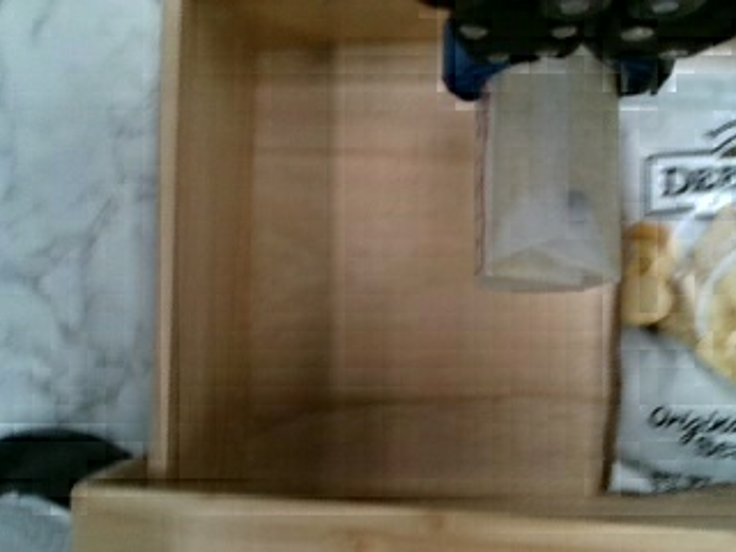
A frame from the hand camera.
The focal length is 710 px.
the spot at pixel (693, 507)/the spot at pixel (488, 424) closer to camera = spot at pixel (693, 507)
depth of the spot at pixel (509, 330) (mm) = 346
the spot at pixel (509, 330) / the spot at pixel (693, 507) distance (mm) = 110
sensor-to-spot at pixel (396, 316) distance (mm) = 358
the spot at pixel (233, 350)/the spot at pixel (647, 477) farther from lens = spot at pixel (233, 350)
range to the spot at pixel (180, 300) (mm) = 302
